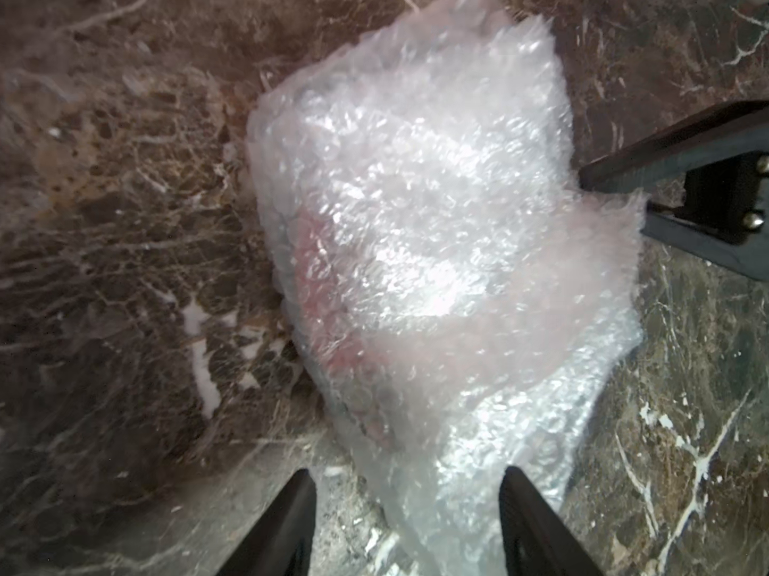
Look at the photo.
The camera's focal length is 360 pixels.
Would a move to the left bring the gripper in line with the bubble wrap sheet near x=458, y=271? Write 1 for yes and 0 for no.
0
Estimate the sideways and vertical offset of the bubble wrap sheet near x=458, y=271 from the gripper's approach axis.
right by 20 mm and up by 30 mm
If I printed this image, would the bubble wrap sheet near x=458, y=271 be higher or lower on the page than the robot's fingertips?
higher
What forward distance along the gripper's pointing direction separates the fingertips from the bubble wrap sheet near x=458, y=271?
around 62 mm
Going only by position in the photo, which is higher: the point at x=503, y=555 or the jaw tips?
the jaw tips
